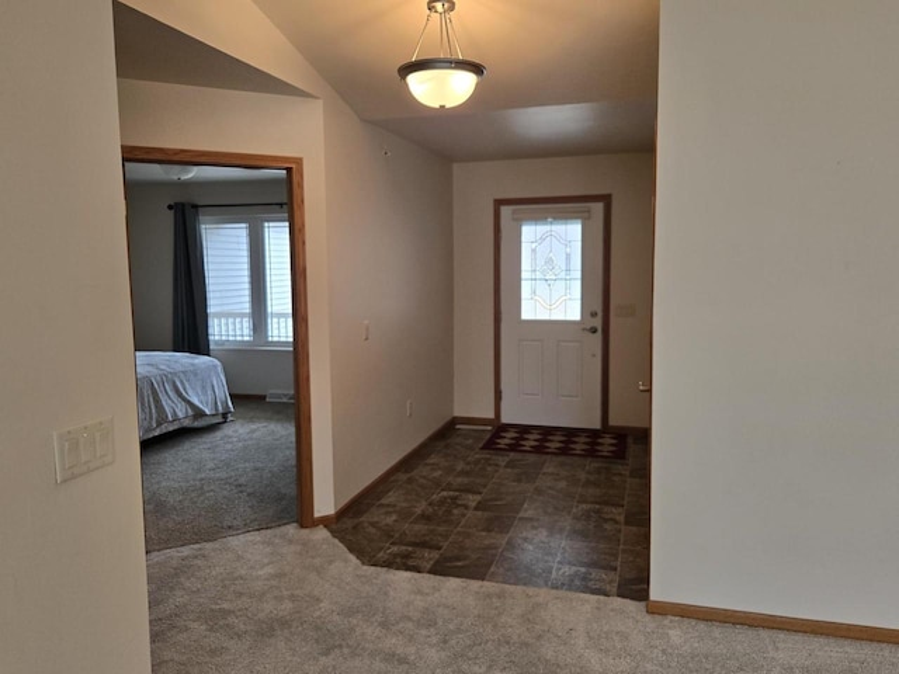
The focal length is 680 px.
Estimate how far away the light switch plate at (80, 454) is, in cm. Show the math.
Edge pixels: (54, 459), (114, 441)
Real span ≈ 14.2 cm
Span in pixels = sqrt((114 - 54)^2 + (459 - 441)^2) = 63 px
Depth = focal length * real span / span in pixels = 680 * 14.2 / 63 = 153.3 cm
